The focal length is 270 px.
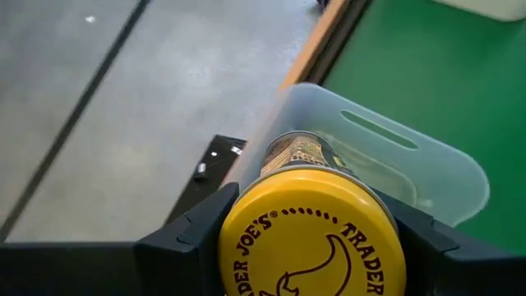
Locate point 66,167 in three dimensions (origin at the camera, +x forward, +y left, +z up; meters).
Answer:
(1.341, 1.011, -0.086)

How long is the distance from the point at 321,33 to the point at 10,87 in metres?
2.016

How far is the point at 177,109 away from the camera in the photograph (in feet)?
4.116

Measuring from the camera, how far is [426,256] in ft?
0.205

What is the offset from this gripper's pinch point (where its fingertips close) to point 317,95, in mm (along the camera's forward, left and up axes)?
(76, -26, 57)

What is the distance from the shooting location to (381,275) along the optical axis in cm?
6.6

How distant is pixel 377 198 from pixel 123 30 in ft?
5.576

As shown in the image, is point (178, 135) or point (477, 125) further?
point (178, 135)

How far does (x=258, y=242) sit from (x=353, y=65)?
23.5 cm

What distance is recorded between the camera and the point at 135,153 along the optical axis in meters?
1.263

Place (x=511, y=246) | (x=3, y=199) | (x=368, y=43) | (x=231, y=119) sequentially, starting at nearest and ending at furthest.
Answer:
(x=511, y=246) < (x=368, y=43) < (x=231, y=119) < (x=3, y=199)

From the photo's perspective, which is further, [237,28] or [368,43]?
[237,28]

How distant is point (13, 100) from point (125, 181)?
934 mm

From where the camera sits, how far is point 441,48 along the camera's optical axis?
0.807 feet

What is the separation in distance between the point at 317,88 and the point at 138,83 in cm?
137.1

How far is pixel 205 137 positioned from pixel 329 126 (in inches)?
40.32

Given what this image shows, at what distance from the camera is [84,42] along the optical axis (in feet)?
4.826

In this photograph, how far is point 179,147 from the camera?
121.6 centimetres

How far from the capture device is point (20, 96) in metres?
1.503

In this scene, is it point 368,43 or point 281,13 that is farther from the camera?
point 281,13

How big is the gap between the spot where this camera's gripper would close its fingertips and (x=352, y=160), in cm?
14.6

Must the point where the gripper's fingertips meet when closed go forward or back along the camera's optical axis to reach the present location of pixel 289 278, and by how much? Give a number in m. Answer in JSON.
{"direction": "back", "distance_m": 0.039}

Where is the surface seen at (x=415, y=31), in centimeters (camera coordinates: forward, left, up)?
(25.4, -14.4, 11.4)

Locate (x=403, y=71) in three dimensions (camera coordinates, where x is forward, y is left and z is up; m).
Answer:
(0.249, -0.131, 0.074)

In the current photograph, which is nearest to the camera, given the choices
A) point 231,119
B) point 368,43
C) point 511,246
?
point 511,246

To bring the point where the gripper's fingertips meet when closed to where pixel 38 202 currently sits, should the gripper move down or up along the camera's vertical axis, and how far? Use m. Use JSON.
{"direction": "down", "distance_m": 0.243}

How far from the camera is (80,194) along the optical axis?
1.292 meters
